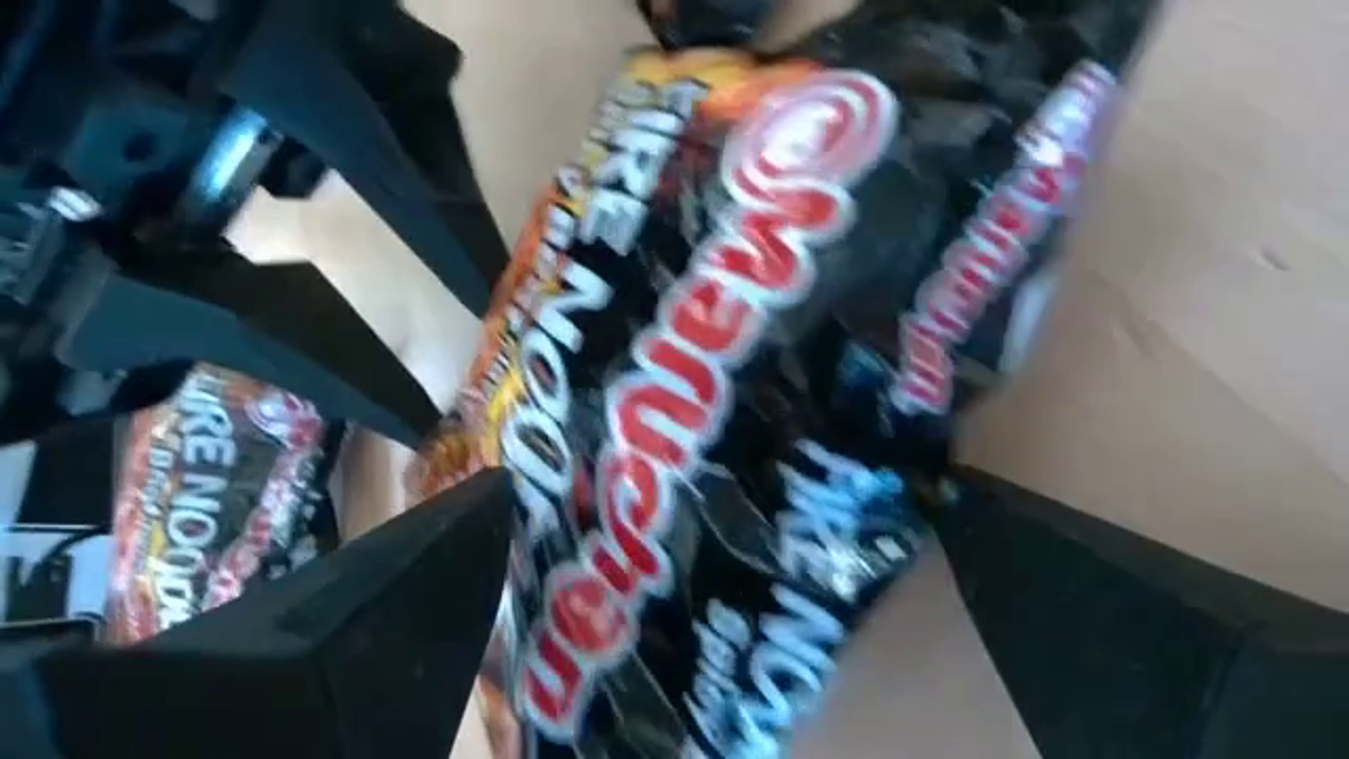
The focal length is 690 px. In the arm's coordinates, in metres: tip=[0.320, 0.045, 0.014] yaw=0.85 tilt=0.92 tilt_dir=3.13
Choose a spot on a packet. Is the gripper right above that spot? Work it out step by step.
Packet: at (770, 292)
Spot straight below the gripper: (737, 494)
Gap right in the image ≈ 0.021 m
Gap up in the image ≈ 0.022 m
Image right, in the arm's axes = (cos(yaw), sin(yaw)) = (cos(0.85), sin(0.85)) = (0.660, 0.751)
Image up, in the arm's axes = (-sin(yaw), cos(yaw)) = (-0.751, 0.660)
Move = gap right × image right + gap up × image up = 0.021 × (0.660, 0.751) + 0.022 × (-0.751, 0.660) = (-0.003, 0.030) m
Target = tip + move = (0.320, 0.045) + (-0.003, 0.030) = (0.317, 0.075) m
Length of the move = √((-0.003)² + 0.030²) = 0.030 m
Lined up (within 0.02 m)? 0.030 ≥ 0.02, so no
